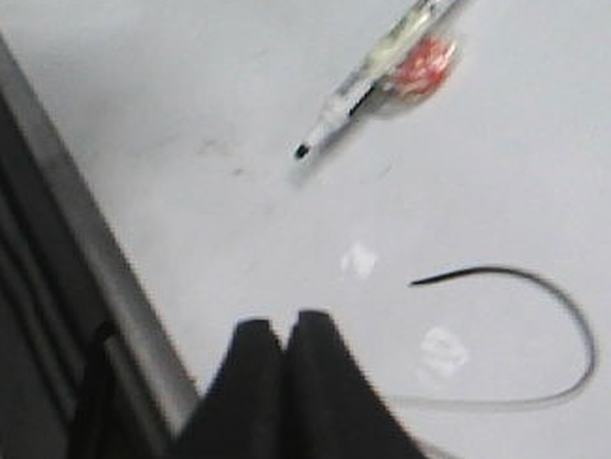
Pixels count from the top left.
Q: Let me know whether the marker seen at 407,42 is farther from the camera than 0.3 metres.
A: Yes.
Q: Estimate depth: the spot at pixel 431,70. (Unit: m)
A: 0.421 metres.
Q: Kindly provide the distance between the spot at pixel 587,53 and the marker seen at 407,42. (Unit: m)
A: 0.080 metres.
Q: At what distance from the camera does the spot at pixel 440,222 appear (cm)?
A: 39.7 centimetres.
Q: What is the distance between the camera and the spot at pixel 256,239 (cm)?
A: 44.7 centimetres.
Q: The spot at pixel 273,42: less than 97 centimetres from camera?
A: Yes.
